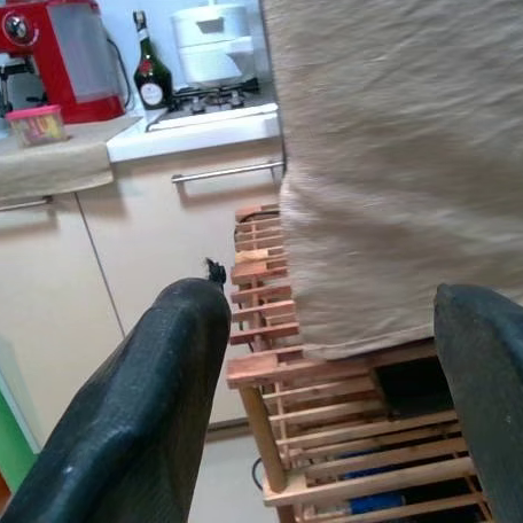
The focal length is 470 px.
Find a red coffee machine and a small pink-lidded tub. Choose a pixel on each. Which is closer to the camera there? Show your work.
Red coffee machine: pixel (44, 53), depth: about 104.1 cm
Small pink-lidded tub: pixel (36, 123), depth: about 87.6 cm
Depths: 87.6 < 104.1
Answer: small pink-lidded tub
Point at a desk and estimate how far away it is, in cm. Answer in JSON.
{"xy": [39, 162], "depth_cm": 83.6}
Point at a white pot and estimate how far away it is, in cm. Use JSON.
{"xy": [211, 37], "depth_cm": 102.7}
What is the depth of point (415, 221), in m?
0.415
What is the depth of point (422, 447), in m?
0.610
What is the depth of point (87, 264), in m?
0.931
